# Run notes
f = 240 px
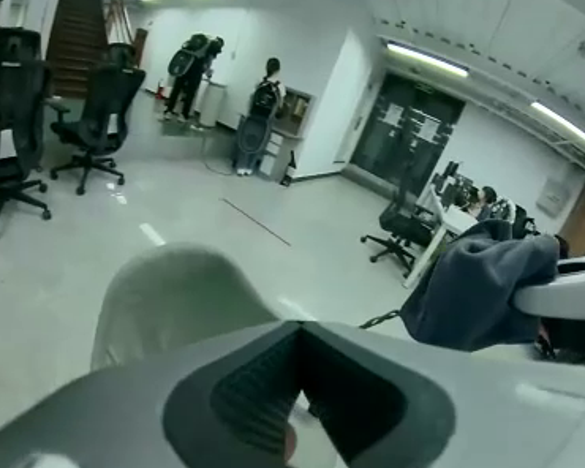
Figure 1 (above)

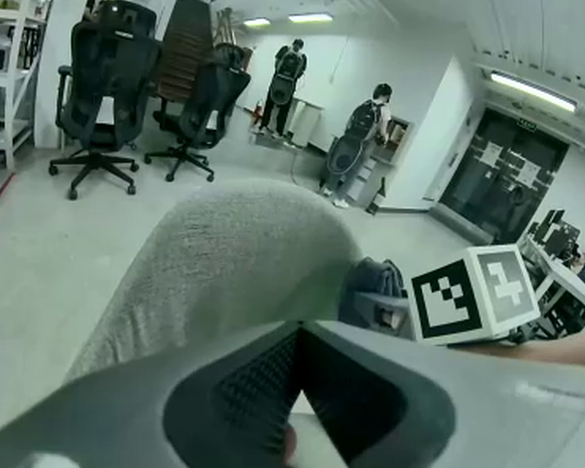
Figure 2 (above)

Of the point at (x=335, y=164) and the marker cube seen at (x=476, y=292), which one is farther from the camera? the point at (x=335, y=164)
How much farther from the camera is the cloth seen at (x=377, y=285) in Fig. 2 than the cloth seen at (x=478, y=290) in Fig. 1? 0.14 m
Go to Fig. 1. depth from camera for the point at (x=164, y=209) roughly 1.83 m
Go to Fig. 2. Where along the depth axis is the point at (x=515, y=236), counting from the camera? roughly 3.46 m
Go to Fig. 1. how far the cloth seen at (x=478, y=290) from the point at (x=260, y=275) roughly 1.56 m
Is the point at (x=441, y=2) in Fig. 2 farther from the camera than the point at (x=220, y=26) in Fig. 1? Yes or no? no
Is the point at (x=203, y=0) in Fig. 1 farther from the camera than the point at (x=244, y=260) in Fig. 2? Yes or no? yes
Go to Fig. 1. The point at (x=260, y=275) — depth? roughly 1.65 m
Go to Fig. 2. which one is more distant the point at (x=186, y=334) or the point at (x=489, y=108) the point at (x=489, y=108)
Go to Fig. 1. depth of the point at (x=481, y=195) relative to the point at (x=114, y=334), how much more roughly 2.52 m
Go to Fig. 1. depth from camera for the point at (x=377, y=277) roughly 2.15 m
